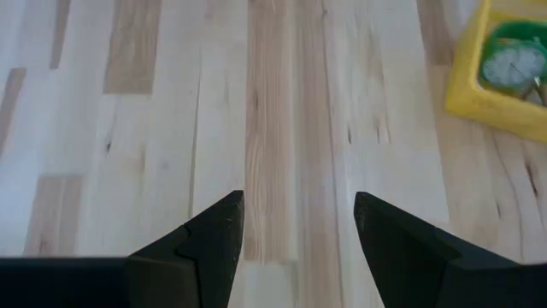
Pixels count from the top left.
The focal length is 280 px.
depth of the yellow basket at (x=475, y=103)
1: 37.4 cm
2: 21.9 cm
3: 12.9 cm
2
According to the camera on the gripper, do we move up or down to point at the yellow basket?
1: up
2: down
1
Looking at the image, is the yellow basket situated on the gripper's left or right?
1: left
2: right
2
